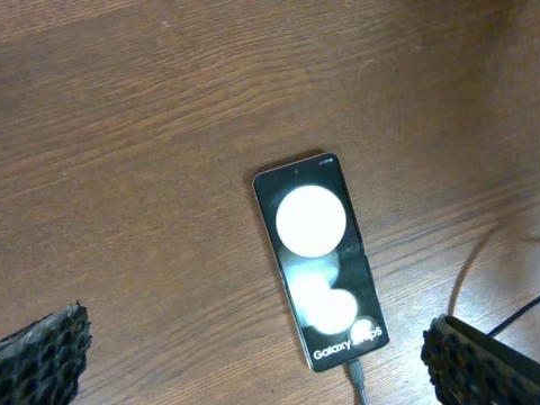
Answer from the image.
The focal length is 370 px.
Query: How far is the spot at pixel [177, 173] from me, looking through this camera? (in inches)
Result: approximately 10.9 inches
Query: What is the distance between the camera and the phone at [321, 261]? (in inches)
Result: approximately 11.4 inches
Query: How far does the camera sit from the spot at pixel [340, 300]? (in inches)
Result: approximately 11.5 inches
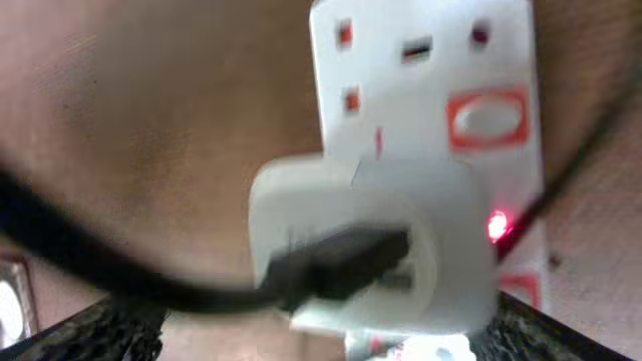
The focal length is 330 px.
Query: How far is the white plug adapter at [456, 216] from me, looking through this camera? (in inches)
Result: approximately 2.8 inches
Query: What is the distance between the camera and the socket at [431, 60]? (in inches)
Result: approximately 3.8 inches
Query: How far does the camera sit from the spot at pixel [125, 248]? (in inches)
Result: approximately 8.9 inches
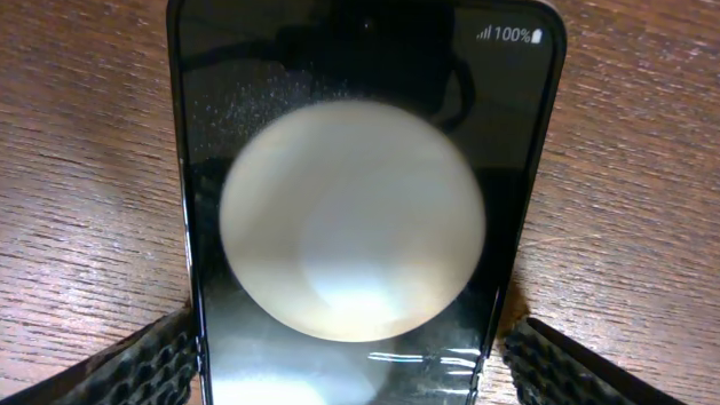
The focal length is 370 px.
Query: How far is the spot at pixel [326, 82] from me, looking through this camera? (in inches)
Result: approximately 2.9 inches
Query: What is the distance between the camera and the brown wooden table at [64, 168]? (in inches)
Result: approximately 3.3 inches
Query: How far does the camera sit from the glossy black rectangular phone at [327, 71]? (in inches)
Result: approximately 2.9 inches
